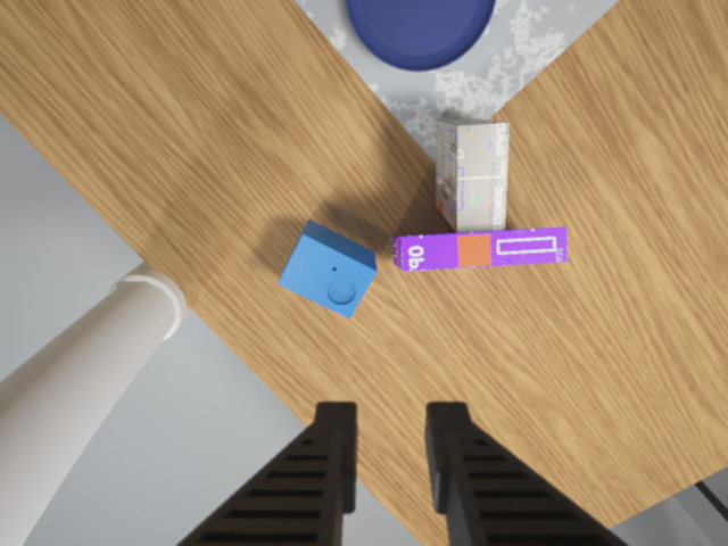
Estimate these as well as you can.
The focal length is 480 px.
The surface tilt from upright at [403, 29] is 90 degrees.
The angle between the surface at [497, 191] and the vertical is 90 degrees.
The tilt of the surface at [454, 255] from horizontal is 16 degrees.
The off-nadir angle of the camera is 20 degrees.
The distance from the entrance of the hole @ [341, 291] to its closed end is 6 mm.
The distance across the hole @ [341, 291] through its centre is 32 mm.
